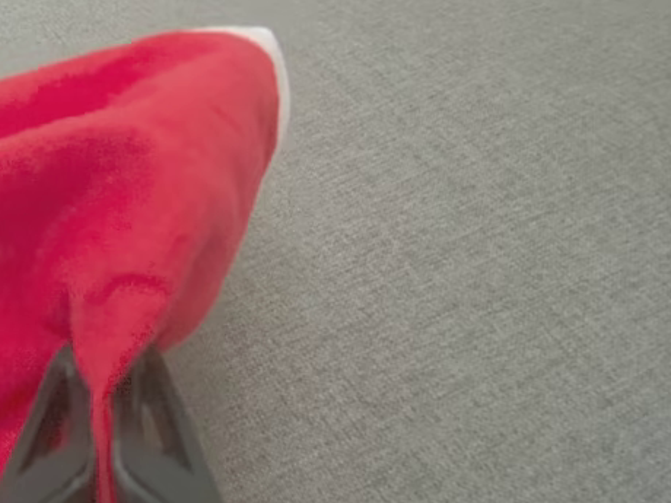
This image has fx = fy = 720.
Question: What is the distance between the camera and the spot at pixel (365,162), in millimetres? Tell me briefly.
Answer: About 239 millimetres from the camera.

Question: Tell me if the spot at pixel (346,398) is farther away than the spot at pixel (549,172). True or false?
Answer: False.

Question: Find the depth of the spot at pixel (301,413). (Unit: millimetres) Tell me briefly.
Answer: Estimated at 172 millimetres.

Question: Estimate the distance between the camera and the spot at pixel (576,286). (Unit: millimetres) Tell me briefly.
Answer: Close to 200 millimetres.

